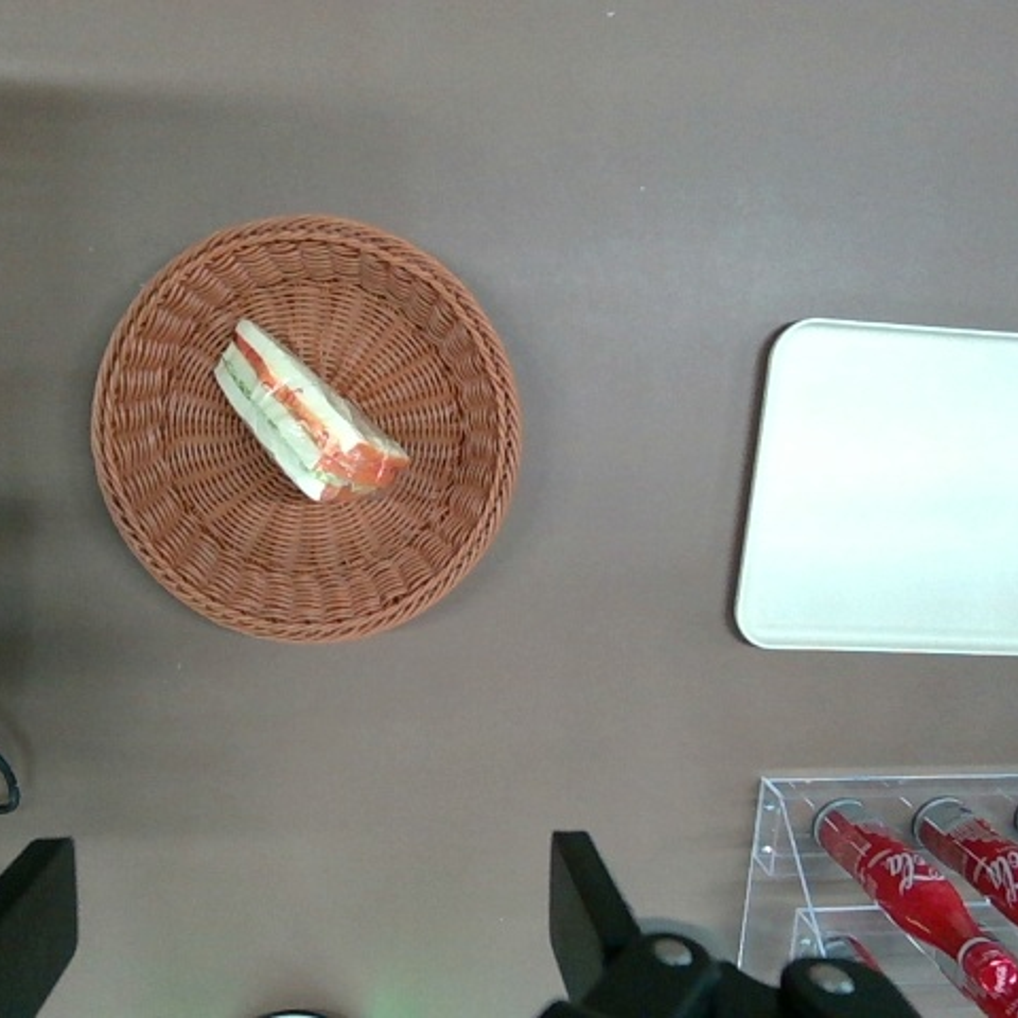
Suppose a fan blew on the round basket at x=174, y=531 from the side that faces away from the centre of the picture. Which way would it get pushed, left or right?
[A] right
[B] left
A
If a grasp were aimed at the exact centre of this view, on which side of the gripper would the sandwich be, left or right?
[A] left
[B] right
A
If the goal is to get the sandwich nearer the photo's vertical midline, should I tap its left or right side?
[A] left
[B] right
A
